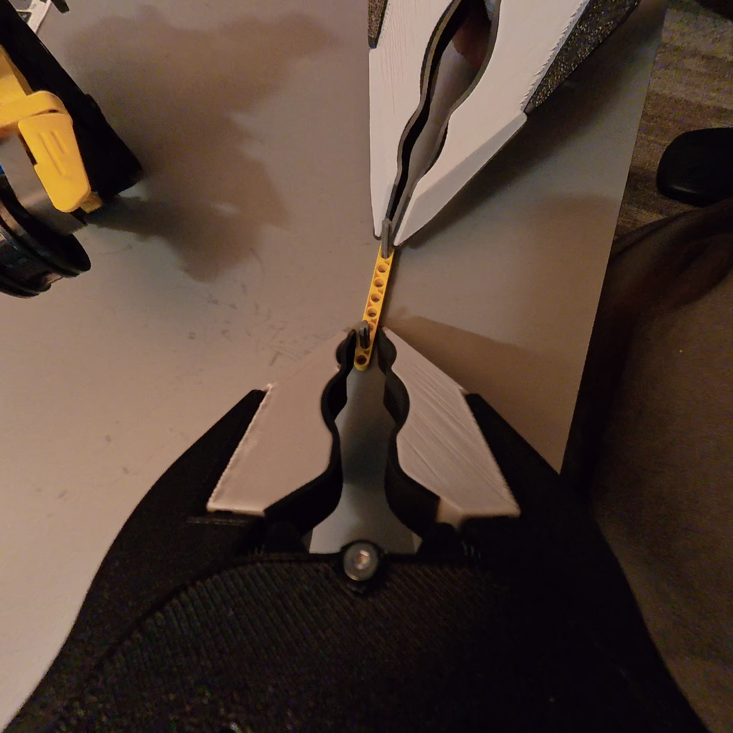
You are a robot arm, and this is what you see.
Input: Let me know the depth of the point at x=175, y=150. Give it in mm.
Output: 182 mm
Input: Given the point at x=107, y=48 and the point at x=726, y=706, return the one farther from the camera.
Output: The point at x=107, y=48
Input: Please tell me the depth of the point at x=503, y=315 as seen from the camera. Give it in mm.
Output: 156 mm
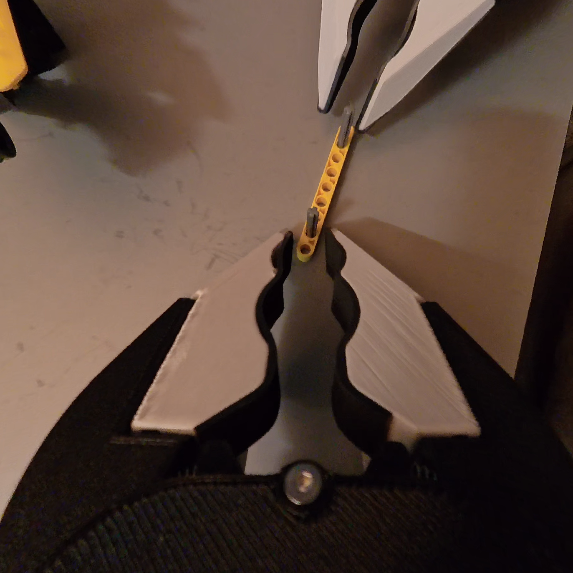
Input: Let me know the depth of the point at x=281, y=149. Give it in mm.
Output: 167 mm
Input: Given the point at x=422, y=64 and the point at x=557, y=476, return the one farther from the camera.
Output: The point at x=422, y=64
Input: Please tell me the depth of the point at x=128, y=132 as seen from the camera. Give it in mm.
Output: 170 mm
